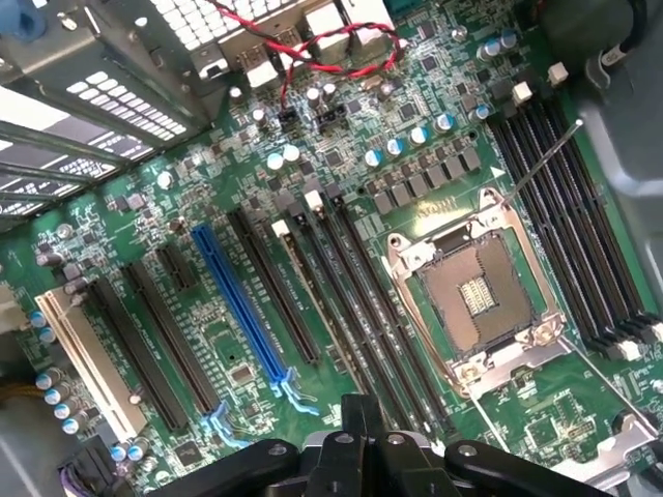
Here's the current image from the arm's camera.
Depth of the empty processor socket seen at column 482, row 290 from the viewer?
22.7 cm
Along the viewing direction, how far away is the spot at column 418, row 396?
23.2 cm
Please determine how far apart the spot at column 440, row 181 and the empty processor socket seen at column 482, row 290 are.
6.6 cm
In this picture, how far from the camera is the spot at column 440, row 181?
21.4 cm
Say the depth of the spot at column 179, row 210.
21.6 cm
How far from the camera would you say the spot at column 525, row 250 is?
22.5 cm
